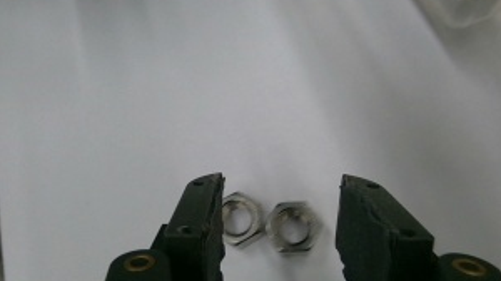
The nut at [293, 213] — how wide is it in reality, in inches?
0.8 inches
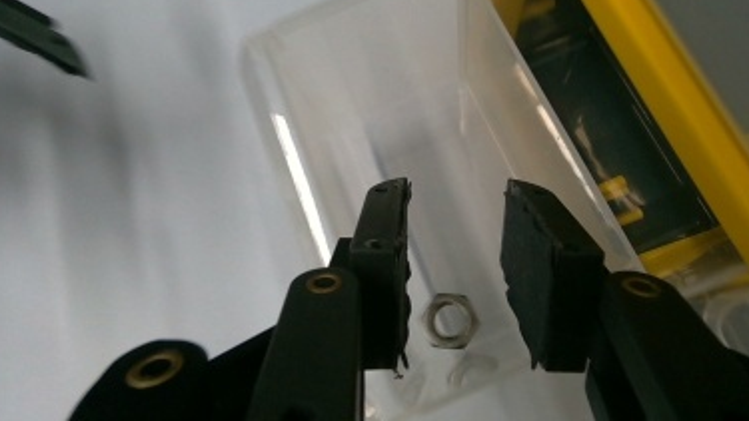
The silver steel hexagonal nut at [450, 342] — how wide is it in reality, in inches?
0.9 inches
